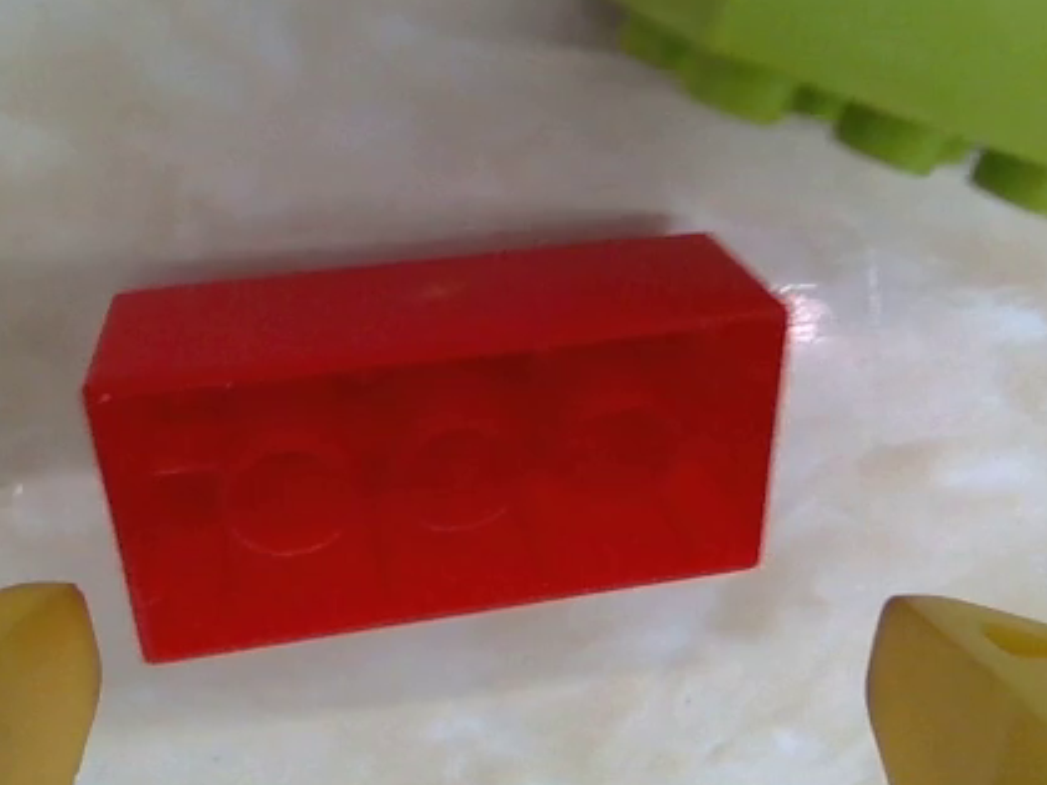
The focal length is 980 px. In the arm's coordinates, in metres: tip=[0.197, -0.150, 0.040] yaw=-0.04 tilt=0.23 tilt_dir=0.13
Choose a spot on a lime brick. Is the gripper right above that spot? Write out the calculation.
Lime brick: pixel (965, 3)
Spot straight below the gripper: (469, 596)
Offset right in the picture ≈ 0.038 m
Offset up in the picture ≈ 0.059 m
Picture right, in the arm's axes = (cos(yaw), sin(yaw)) = (cos(-0.04), sin(-0.04)) = (0.999, -0.040)
Picture up, in the arm's axes = (-sin(yaw), cos(yaw)) = (0.040, 0.999)
Move = offset right × picture right + offset up × picture up = 0.038 × (0.999, -0.040) + 0.059 × (0.040, 0.999) = (0.040, 0.057) m
Goal = tip + move = (0.197, -0.150) + (0.040, 0.057) = (0.237, -0.093) m
Length of the move = √(0.040² + 0.057²) = 0.070 m
Lined up (within 0.02 m)? 0.070 ≥ 0.02, so no
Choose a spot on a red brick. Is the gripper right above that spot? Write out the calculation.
Red brick: pixel (442, 437)
Spot straight below the gripper: (469, 596)
Offset right in the picture ≈ -0.003 m
Offset up in the picture ≈ 0.019 m
Picture right, in the arm's axes = (cos(yaw), sin(yaw)) = (cos(-0.04), sin(-0.04)) = (0.999, -0.040)
Picture up, in the arm's axes = (-sin(yaw), cos(yaw)) = (0.040, 0.999)
Move = offset right × picture right + offset up × picture up = -0.003 × (0.999, -0.040) + 0.019 × (0.040, 0.999) = (-0.002, 0.019) m
Goal = tip + move = (0.197, -0.150) + (-0.002, 0.019) = (0.195, -0.131) m
Length of the move = √((-0.002)² + 0.019²) = 0.019 m
Lined up (within 0.02 m)? 0.019 < 0.02, so yes
